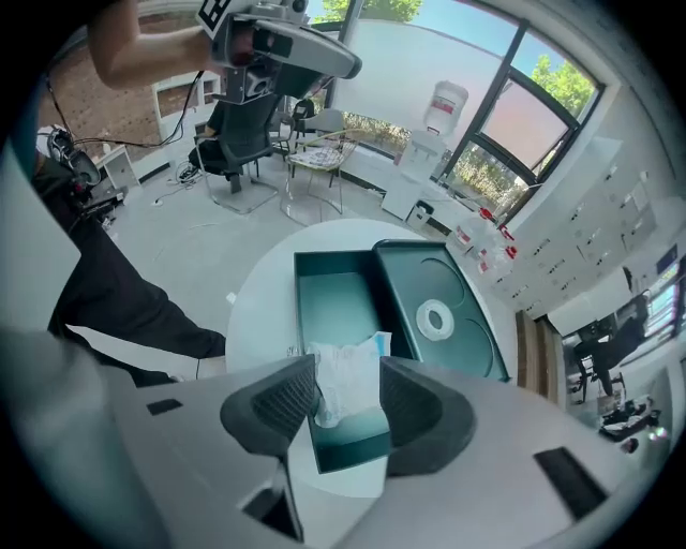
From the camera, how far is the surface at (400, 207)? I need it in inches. 72.4 in.
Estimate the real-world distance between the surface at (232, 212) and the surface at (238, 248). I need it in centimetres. 52.8 cm.
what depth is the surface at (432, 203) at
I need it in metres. 1.923 m.
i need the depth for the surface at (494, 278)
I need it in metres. 1.365 m.
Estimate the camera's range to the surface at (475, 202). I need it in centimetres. 177.0 cm.
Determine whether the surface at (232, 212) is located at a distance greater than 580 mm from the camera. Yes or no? Yes.
